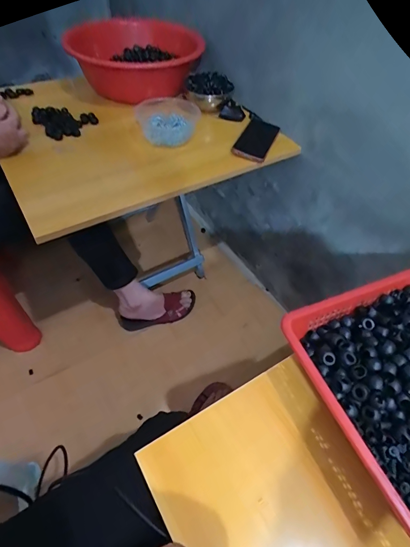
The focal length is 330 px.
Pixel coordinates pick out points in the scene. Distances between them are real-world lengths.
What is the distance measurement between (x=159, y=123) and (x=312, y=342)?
0.643 metres

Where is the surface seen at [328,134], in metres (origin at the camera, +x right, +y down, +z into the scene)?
(0.276, -0.311, 0.748)

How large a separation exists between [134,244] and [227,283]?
0.364 metres

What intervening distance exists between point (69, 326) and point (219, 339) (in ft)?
1.492

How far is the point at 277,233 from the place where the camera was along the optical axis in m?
1.005

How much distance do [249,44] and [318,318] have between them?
0.753m

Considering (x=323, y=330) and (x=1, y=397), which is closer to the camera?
(x=323, y=330)

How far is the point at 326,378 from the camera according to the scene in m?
0.360

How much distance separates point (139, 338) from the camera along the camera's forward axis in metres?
1.001

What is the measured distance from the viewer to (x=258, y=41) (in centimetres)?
81.6

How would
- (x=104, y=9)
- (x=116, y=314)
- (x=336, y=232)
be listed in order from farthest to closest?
1. (x=104, y=9)
2. (x=116, y=314)
3. (x=336, y=232)

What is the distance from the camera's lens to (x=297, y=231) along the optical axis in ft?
2.976

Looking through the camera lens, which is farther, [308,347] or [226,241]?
[226,241]

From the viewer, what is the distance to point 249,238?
1.183 meters

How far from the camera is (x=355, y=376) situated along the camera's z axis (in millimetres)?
342

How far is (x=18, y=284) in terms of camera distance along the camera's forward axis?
1036mm

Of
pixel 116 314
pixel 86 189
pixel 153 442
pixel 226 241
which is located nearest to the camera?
pixel 153 442

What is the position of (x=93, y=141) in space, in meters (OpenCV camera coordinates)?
(-0.271, -0.321, 0.812)

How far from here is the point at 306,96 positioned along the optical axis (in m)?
0.769

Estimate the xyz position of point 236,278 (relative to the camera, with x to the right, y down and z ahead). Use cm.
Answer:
(11.1, 1.7, 119.4)

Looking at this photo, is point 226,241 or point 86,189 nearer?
point 86,189

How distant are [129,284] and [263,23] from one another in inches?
28.36

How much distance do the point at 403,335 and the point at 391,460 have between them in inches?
4.98
